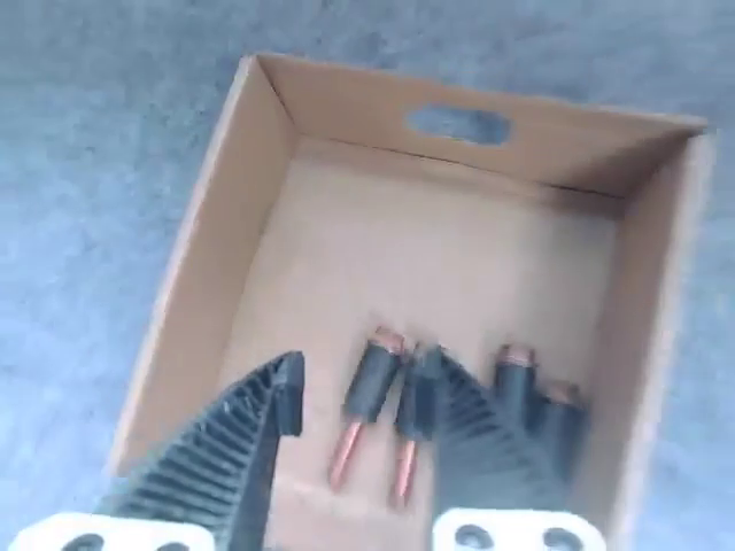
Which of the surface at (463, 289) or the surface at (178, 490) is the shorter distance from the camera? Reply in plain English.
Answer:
The surface at (178, 490) is nearer the lens.
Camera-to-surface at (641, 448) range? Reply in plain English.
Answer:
Looks like 17.6 cm.
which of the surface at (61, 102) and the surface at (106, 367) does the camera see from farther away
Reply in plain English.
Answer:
I think the surface at (61, 102).
